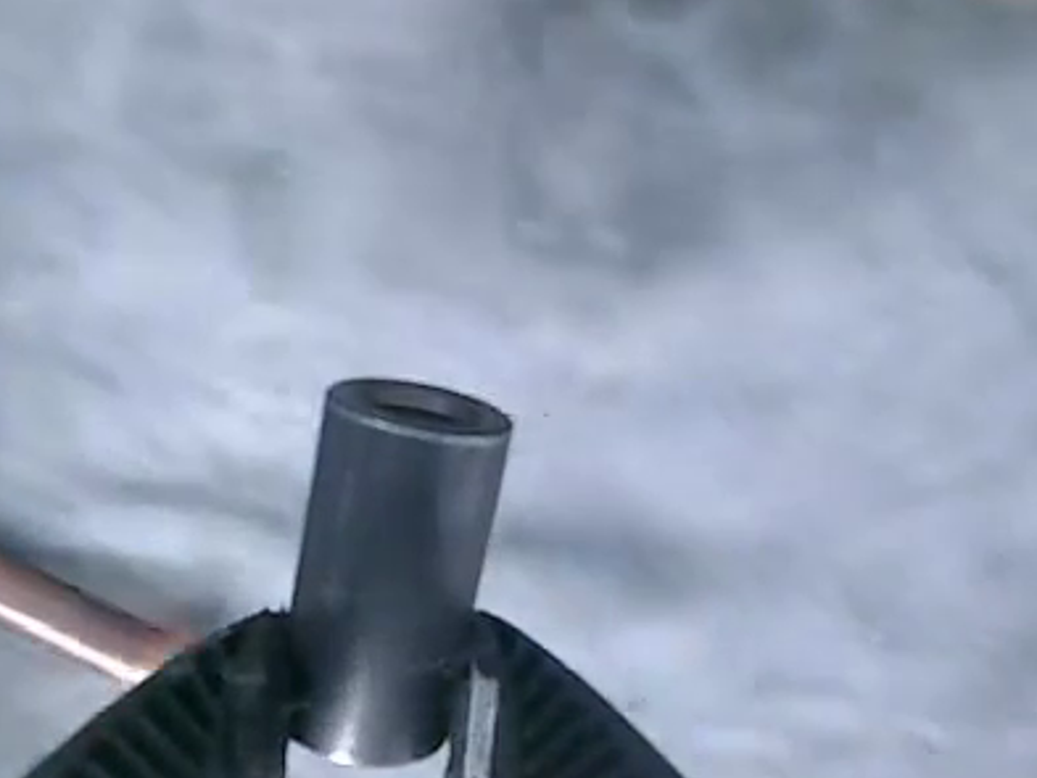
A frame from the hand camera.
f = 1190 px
**The dark sleeve at pixel (397, 523), length end to end? I need it in cm. Leave out the unit.**
3.8

**Measure the width of the dark sleeve at pixel (397, 523) from the image. I need it in cm. Leave out the unit.**
1.7

**How far is the dark sleeve at pixel (397, 523) from me, looking through this camera? I need it in cm. Leave out the unit.**
10.9

